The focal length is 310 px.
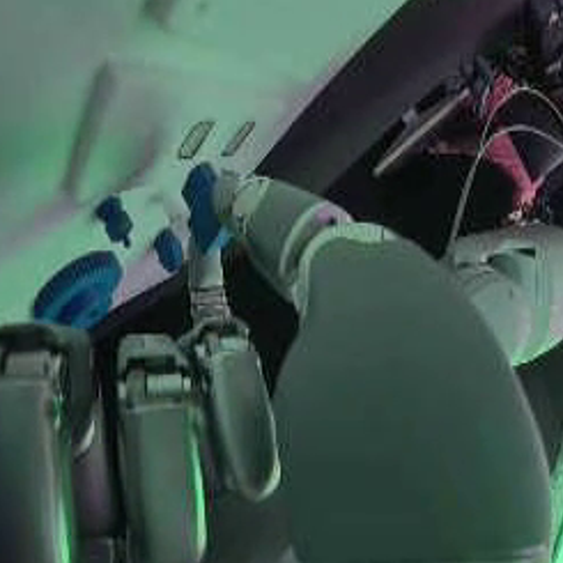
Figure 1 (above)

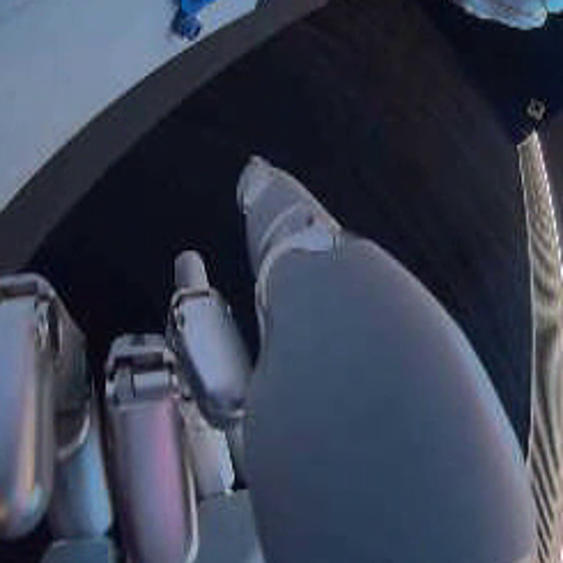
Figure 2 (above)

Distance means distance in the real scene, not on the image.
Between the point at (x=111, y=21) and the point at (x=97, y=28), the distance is 0.012 meters.
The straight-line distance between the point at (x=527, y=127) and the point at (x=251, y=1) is 3.525 meters.
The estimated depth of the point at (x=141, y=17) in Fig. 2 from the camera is 0.191 meters.
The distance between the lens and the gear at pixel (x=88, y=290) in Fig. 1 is 0.168 meters.
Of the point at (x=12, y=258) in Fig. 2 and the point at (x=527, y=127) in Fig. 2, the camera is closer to the point at (x=12, y=258) in Fig. 2.
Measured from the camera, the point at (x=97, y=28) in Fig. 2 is 0.160 meters away.
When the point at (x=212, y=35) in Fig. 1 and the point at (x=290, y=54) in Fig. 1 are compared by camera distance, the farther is the point at (x=290, y=54) in Fig. 1.
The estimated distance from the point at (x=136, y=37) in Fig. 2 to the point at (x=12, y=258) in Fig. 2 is 0.186 meters.
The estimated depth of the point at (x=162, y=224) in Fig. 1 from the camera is 0.212 meters.
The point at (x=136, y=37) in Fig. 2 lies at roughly 0.204 meters from the camera.
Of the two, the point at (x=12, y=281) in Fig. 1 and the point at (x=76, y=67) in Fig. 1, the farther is the point at (x=12, y=281) in Fig. 1.
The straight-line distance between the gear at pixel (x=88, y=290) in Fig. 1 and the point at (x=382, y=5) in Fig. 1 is 0.217 meters.
